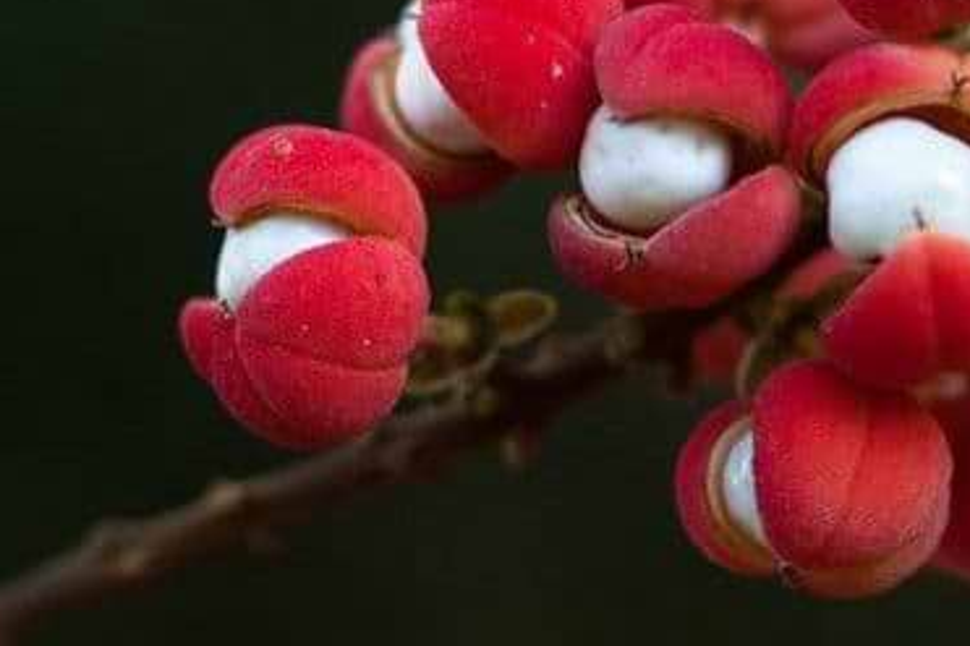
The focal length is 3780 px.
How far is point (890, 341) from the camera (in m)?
0.230
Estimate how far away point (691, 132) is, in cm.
23.5
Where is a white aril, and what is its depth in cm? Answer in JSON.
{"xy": [911, 189], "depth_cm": 22.9}
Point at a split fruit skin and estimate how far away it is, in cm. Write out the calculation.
Pixel: (315, 294)
Opposite edges: (296, 448), (333, 132)
Size in pixels = √((333 − 296)² + (448 − 132)²) = 318 px
Actual size ≈ 2.0 cm
Depth = focal length × actual size / size in pixels = 3780 × 2.0 / 318 = 23.8 cm
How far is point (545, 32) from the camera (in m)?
0.240
